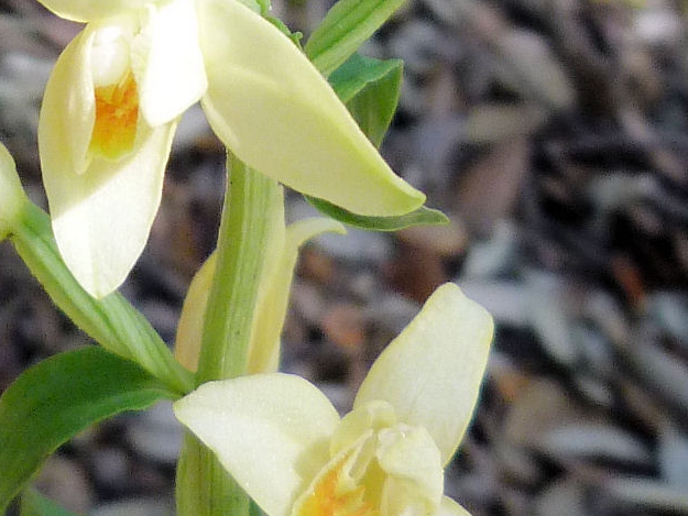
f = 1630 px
<question>How far away from the viewer does the lanceolate green leaf near (x=3, y=478) sit? Answer in centimetres. Leave out the unit.</question>
<answer>11.1</answer>
<question>How far away from the viewer does the white petal near (x=100, y=188) sit? Answer in centimetres. Leave out the unit.</question>
<answer>10.0</answer>
<question>How far away from the viewer does the spot at pixel (x=106, y=355) sit? Answer in centimetres. Leave out the unit.</question>
<answer>11.7</answer>
<question>How far away from the viewer does the spot at pixel (x=315, y=415) sit? Answer in centimetres. Leave out the unit.</question>
<answer>11.1</answer>
<question>How far away from the viewer does the spot at pixel (x=214, y=407) sit? Answer in centimetres. Leave out the unit.</question>
<answer>10.6</answer>
<question>How far away from the viewer does the spot at pixel (x=218, y=421) sit? Answer in centimetres. Leave out the unit.</question>
<answer>10.6</answer>
<question>How far is the white petal near (x=100, y=188) located from the lanceolate green leaf near (x=3, y=478)? Answer in centimetres. Leave out the unit.</question>
<answer>2.4</answer>
